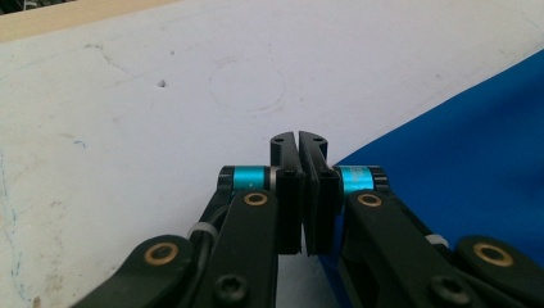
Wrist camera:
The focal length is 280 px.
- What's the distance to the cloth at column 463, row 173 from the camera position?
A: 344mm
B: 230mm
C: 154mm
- C
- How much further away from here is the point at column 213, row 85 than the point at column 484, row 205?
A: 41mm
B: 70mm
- A
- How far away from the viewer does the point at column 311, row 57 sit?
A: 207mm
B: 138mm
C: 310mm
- A
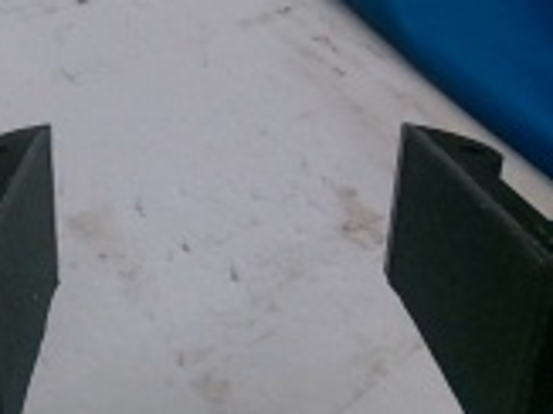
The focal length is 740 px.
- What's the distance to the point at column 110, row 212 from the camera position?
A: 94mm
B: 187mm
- B
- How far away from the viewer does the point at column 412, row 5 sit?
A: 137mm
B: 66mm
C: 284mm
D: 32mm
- C
